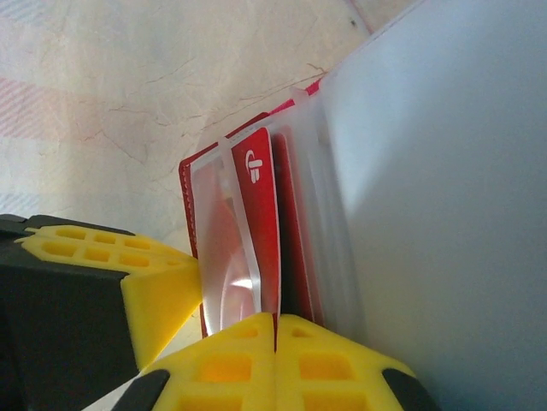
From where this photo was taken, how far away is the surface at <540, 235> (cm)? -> 6.4 cm.
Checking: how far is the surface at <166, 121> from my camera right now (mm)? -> Estimated at 163 mm.
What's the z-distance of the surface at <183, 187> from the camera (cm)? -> It's roughly 15.3 cm from the lens.
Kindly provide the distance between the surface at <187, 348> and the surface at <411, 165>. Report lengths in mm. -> Around 66 mm.
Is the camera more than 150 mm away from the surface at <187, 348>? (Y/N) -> N
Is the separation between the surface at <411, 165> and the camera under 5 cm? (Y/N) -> N
